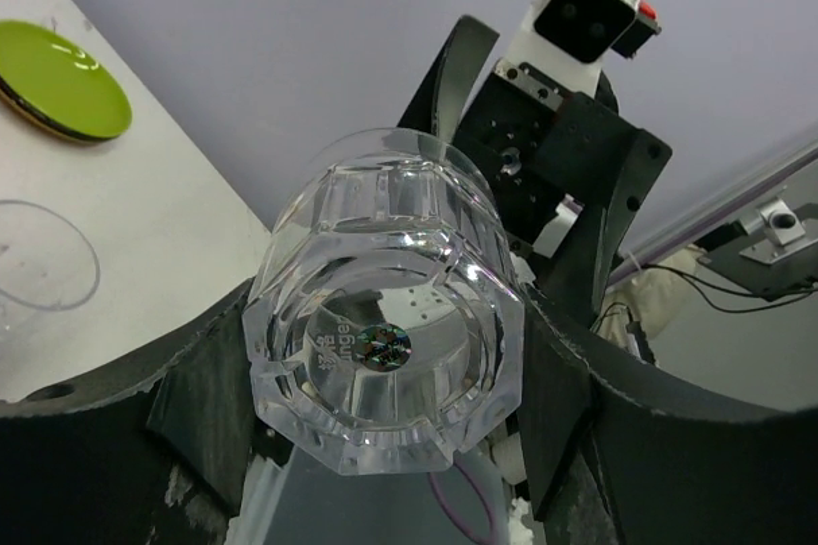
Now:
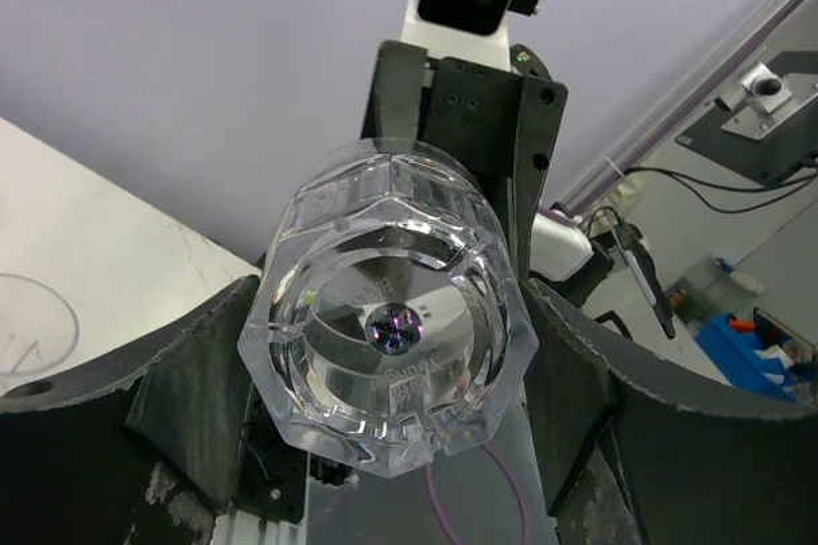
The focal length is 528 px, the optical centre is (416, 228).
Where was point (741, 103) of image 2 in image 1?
[759, 232]
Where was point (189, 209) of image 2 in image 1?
[258, 200]
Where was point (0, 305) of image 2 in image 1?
[110, 207]
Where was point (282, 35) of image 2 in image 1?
[378, 78]
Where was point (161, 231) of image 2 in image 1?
[233, 206]
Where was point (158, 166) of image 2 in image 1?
[246, 157]
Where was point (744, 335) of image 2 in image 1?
hidden
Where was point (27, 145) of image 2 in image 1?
[157, 109]
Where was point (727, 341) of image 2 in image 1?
hidden
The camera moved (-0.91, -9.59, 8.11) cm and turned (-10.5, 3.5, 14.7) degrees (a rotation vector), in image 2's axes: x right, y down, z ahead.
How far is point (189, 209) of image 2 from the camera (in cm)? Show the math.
Match in image 1: (258, 200)
Lens distortion: small
With the camera's turn undone = (258, 200) rotated by (10.5, -3.5, -14.7) degrees = (204, 148)
Parallax in y = 148 - 209 = -61 px
Pixels from centre = 148 - 228 = -80 px
Depth = (focal length * move down - pixels from centre * move ahead) / parallax = (528 * (-9.59) - (-80) * 8.11) / (-61) = (-5063.52 - (-648.8)) / (-61) = -4414.72 / (-61) = 72.4 cm
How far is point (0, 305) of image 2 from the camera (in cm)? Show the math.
Match in image 1: (110, 207)
Lens distortion: small
With the camera's turn undone = (110, 207) rotated by (10.5, -3.5, -14.7) degrees = (54, 194)
Parallax in y = 194 - 305 = -111 px
Pixels from centre = 194 - 228 = -34 px
Depth = (focal length * move down - pixels from centre * move ahead) / parallax = (528 * (-9.59) - (-34) * 8.11) / (-111) = (-5063.52 - (-275.74)) / (-111) = -4787.78 / (-111) = 43.1 cm
